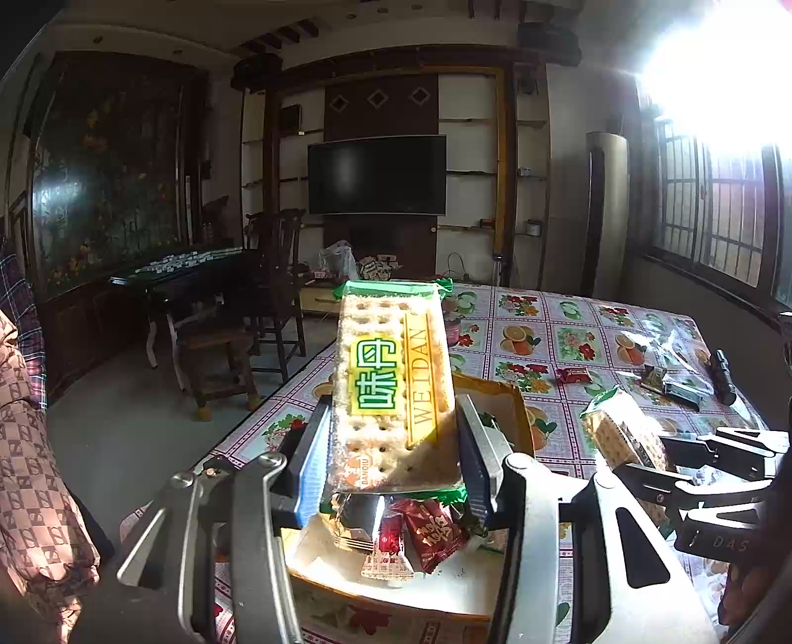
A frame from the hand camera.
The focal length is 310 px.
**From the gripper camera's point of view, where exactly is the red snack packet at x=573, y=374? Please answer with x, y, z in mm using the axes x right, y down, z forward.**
[295, 78, 432]

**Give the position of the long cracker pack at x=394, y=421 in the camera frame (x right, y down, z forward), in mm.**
[1, 33, 104]

